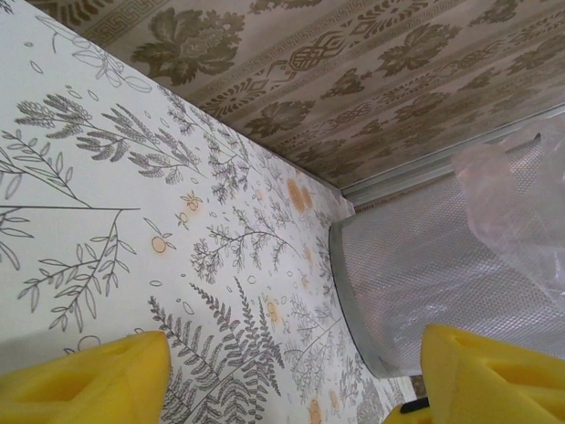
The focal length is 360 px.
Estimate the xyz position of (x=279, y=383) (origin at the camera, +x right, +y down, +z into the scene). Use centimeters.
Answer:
(-0.2, 10.8, 22.2)

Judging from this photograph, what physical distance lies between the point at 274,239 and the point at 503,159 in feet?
0.831

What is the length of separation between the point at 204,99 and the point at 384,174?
508 mm

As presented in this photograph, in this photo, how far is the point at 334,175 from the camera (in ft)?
2.081

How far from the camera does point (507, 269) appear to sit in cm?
32.8

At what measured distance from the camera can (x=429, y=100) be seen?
430 mm

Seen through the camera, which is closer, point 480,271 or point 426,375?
point 426,375

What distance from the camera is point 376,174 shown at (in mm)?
717

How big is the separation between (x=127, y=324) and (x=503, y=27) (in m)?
0.376

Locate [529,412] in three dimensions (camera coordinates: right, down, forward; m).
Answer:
(0.038, 0.031, 0.054)

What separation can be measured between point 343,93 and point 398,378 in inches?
17.18

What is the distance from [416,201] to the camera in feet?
1.337

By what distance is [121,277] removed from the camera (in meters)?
0.140

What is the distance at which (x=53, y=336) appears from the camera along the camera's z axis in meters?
0.109

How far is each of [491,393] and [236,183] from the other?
0.728 ft

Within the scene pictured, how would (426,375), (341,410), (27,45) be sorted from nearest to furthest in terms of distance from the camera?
(426,375), (27,45), (341,410)

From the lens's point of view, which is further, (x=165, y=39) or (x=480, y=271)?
(x=480, y=271)

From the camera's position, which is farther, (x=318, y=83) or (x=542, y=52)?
(x=542, y=52)

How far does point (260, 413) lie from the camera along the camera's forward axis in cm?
19.2

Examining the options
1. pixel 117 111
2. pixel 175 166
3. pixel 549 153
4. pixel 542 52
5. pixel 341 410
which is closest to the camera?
pixel 117 111

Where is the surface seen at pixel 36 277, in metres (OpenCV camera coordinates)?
(-0.077, 0.020, 0.111)

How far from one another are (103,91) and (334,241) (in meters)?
0.320

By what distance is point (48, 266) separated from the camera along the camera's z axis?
0.116 meters
